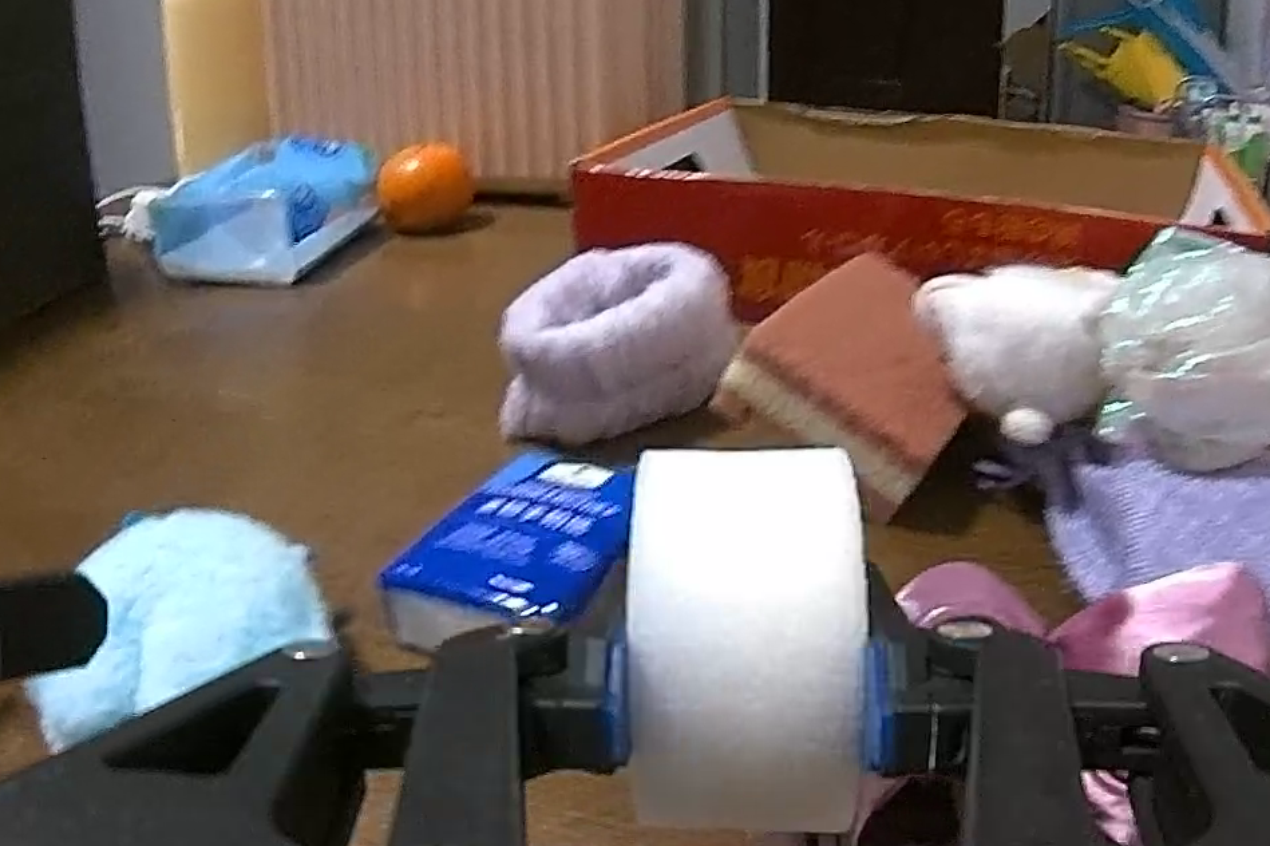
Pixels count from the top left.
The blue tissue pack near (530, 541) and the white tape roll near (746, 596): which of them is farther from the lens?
the blue tissue pack

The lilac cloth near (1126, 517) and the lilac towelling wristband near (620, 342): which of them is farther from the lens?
the lilac towelling wristband

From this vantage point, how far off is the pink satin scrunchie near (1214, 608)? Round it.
roughly 18 cm

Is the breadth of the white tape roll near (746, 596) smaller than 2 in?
yep

